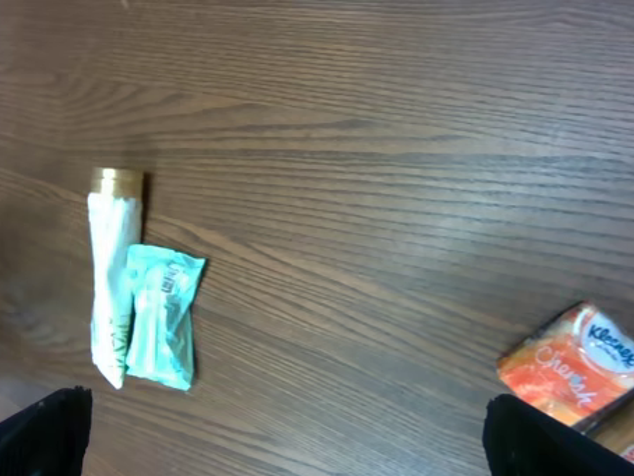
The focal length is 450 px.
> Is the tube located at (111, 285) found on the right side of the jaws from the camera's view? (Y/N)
N.
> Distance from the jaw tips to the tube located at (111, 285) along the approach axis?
29.9 centimeters.
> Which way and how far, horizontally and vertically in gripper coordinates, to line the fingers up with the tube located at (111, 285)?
Left 16.8 centimeters and down 13.6 centimeters.
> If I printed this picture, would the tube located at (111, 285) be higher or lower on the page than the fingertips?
Higher.
